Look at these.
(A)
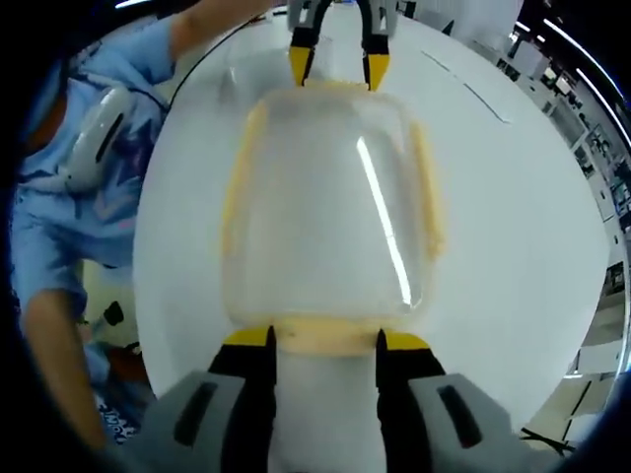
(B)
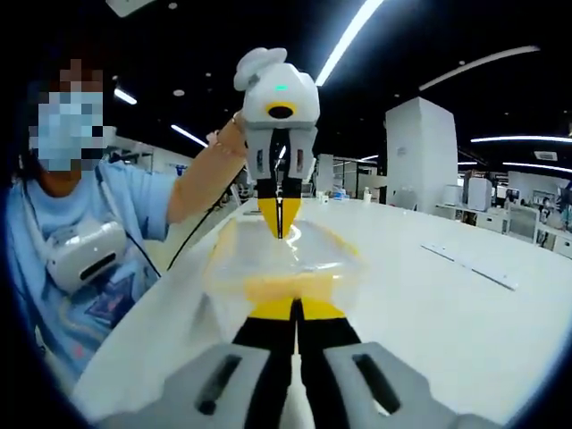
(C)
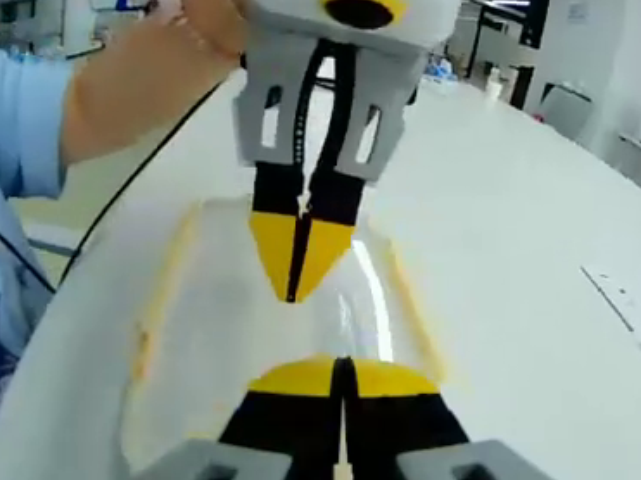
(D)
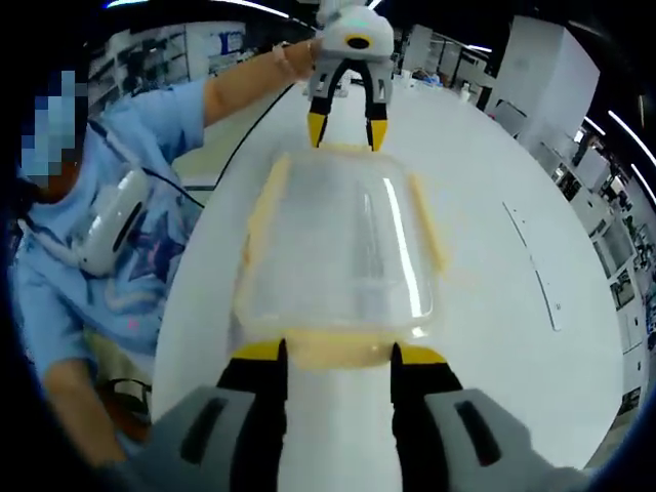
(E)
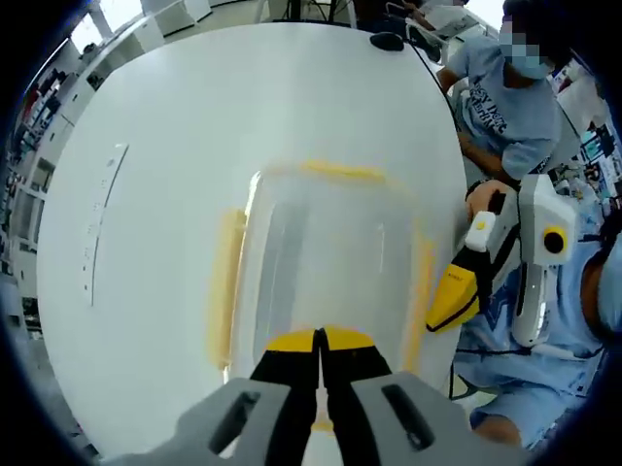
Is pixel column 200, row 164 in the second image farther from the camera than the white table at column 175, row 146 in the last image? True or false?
True
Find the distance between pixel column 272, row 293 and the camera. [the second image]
12.1 centimetres
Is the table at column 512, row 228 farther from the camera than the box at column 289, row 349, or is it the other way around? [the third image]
The table
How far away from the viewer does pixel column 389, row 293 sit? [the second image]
22.5 centimetres
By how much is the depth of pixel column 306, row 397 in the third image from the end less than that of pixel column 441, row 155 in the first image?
9.5 centimetres
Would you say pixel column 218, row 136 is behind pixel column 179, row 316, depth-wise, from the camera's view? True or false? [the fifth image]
True
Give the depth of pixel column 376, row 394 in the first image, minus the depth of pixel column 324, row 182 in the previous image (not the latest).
-13.3 centimetres
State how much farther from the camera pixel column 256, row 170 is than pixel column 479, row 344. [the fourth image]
13.0 centimetres
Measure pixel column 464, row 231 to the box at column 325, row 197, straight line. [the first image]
12.7 centimetres
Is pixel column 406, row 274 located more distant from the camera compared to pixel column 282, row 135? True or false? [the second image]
True
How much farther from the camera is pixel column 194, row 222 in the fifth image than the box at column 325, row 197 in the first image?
3.6 centimetres
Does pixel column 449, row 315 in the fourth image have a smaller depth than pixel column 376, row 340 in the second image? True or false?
False
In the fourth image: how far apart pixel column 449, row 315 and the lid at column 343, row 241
14.7 centimetres
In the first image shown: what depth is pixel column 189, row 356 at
11.6 centimetres
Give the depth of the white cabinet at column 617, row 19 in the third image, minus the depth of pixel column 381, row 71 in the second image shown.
-38.6 centimetres
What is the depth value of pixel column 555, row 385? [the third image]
23.6 centimetres
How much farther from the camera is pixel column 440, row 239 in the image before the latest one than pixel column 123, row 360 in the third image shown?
6.4 centimetres
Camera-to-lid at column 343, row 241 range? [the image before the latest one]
21.4 centimetres
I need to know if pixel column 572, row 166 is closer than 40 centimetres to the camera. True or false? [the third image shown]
False
